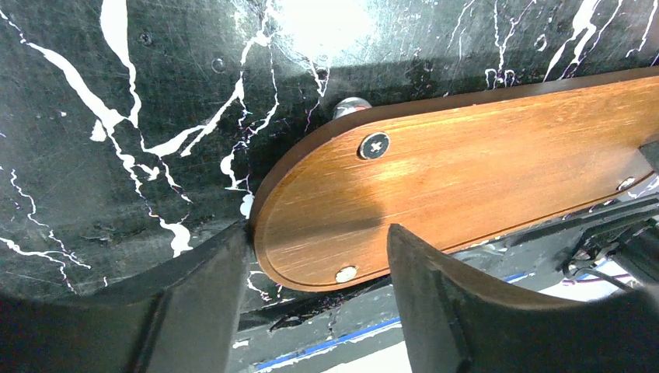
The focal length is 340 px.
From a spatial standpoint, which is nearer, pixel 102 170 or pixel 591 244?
pixel 102 170

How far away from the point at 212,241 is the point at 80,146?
5.3 cm

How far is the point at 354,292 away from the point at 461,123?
154 mm

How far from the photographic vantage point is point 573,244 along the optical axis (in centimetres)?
37.5

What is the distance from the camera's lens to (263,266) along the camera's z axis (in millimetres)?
143

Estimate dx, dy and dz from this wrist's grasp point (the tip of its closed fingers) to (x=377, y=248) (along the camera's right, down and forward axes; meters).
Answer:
(0.030, 0.012, 0.020)

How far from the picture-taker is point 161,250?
0.500 feet

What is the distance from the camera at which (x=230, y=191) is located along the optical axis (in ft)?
0.48

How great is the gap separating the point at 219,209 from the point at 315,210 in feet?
0.15

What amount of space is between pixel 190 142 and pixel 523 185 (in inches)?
6.76

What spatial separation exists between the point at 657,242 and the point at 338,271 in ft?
1.41

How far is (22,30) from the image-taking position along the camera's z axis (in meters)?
0.09

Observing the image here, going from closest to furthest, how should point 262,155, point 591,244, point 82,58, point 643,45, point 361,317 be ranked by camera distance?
point 82,58 < point 262,155 < point 643,45 < point 361,317 < point 591,244

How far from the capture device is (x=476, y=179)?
162mm

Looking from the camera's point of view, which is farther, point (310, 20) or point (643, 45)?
point (643, 45)

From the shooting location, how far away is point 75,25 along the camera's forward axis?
9.0 centimetres

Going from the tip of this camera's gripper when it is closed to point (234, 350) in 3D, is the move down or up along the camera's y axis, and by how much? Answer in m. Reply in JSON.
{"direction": "down", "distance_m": 0.099}

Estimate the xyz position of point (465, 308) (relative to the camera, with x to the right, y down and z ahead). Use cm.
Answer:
(3.0, 2.5, 7.0)

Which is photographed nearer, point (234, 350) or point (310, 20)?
point (310, 20)

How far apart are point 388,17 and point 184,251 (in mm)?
133

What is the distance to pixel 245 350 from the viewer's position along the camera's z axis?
0.25 meters

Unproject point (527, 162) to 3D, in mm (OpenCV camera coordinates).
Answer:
(104, -14, 169)

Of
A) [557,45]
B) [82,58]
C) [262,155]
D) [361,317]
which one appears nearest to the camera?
[82,58]

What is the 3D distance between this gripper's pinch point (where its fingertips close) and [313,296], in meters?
0.10

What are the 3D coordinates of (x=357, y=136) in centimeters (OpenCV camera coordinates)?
(1.2, -1.8, 11.5)

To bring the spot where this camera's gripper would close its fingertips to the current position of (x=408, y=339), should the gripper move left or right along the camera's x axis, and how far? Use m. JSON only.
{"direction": "right", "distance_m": 0.032}

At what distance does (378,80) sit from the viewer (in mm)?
137
